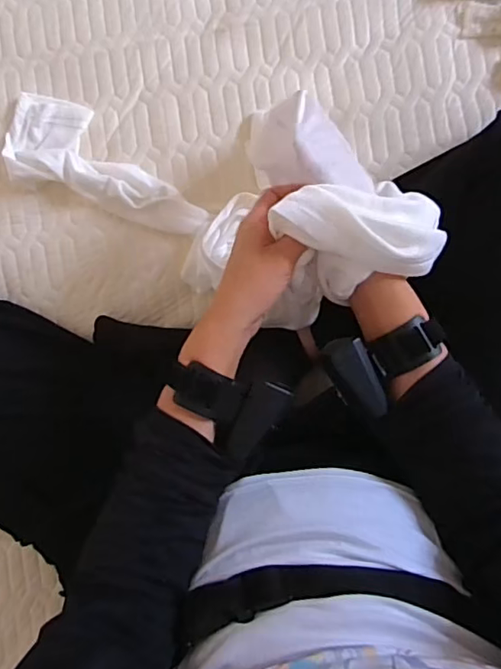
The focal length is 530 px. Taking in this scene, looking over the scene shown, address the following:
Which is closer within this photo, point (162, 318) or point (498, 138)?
point (498, 138)

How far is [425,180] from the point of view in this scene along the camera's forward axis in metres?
0.535

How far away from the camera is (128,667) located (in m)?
0.313

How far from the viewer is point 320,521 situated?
1.321ft

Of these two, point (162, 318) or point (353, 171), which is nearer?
point (353, 171)

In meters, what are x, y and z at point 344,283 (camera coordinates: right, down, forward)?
(0.076, -0.042, 0.432)

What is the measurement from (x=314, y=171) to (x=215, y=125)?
0.731 ft

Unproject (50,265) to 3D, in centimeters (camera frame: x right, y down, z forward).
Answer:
(-22.4, -7.7, 58.4)

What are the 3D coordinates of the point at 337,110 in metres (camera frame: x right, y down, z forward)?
(0.097, -0.250, 0.593)

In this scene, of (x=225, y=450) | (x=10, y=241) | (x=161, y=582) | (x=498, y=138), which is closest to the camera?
(x=161, y=582)

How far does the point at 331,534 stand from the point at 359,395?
108 mm

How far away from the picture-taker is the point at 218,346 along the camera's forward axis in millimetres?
411

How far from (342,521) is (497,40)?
21.19 inches

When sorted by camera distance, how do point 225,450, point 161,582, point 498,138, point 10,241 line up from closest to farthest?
1. point 161,582
2. point 225,450
3. point 498,138
4. point 10,241

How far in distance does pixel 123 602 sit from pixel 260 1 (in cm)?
60.9

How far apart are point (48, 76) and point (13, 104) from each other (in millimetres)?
51

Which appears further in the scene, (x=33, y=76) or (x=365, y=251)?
(x=33, y=76)

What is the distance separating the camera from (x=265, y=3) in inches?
23.27

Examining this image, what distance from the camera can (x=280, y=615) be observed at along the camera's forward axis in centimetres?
35.3

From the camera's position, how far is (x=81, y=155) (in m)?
0.579

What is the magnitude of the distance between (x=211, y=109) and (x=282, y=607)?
19.60 inches

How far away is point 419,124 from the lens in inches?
23.24

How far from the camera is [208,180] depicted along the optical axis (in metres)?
0.592
